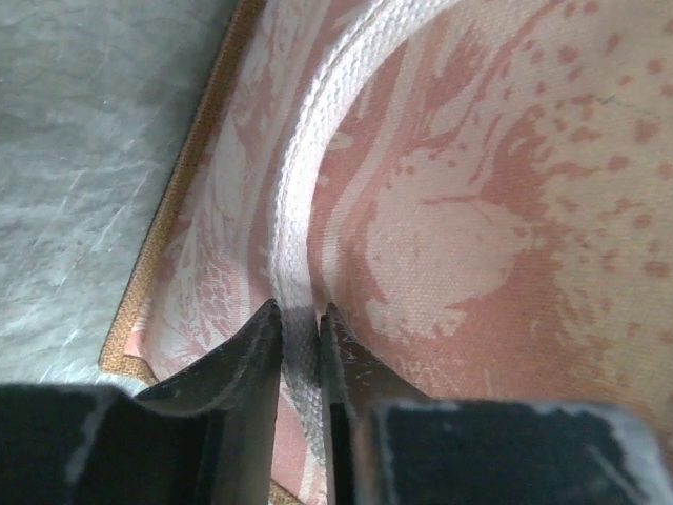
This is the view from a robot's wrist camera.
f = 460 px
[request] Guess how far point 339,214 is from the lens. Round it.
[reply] 14 centimetres
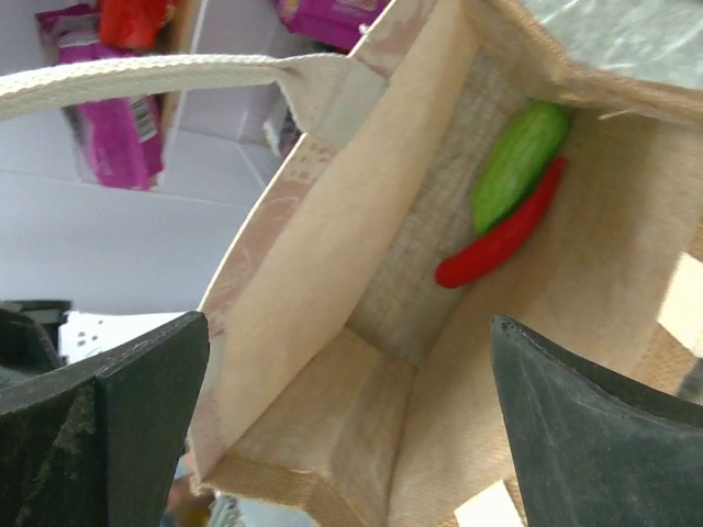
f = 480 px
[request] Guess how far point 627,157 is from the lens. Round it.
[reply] 28 centimetres
